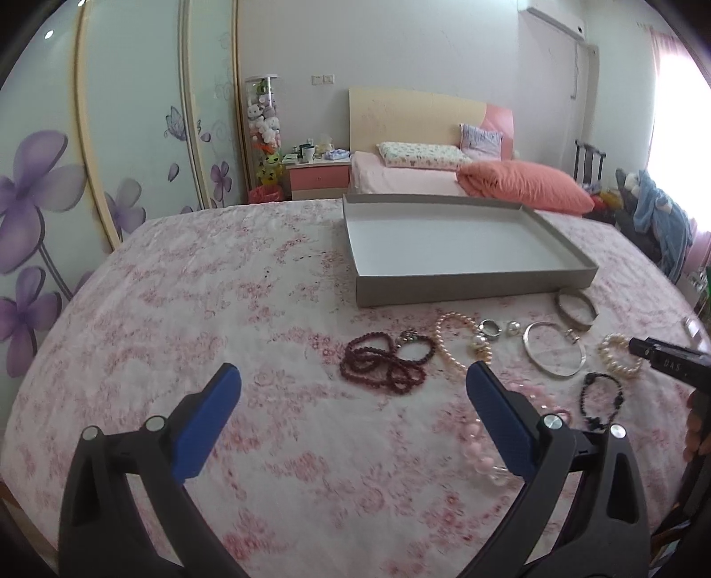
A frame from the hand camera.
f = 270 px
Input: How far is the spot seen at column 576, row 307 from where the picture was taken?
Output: 24.8 centimeters
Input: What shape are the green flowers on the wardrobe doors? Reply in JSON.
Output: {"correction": "The flowers on the wardrobe doors are purple, not green.", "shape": "large rounded petals on thin stems"}
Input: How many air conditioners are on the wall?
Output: There is one air conditioner on the wall.
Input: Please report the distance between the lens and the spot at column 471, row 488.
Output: 12.5 centimeters
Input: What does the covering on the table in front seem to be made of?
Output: Fabric, with a floral print
